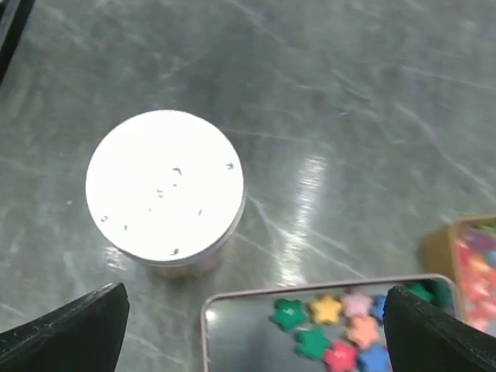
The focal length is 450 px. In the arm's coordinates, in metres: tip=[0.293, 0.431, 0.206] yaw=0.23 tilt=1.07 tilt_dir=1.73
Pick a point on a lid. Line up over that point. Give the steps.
Lid: pixel (164, 174)
Going straight down, the gripper lands at: (233, 315)
Error right in the picture ≈ -0.042 m
Error up in the picture ≈ 0.071 m
Picture right, in the arm's axes = (cos(yaw), sin(yaw)) = (cos(0.23), sin(0.23)) = (0.974, 0.228)
Picture up, in the arm's axes = (-sin(yaw), cos(yaw)) = (-0.228, 0.974)
Move = error right × picture right + error up × picture up = -0.042 × (0.974, 0.228) + 0.071 × (-0.228, 0.974) = (-0.057, 0.060) m
Goal = tip + move = (0.293, 0.431) + (-0.057, 0.060) = (0.236, 0.491) m
Distance to move = √((-0.057)² + 0.060²) = 0.083 m
Lined up before moving (within 0.02 m)? 0.083 ≥ 0.02, so no
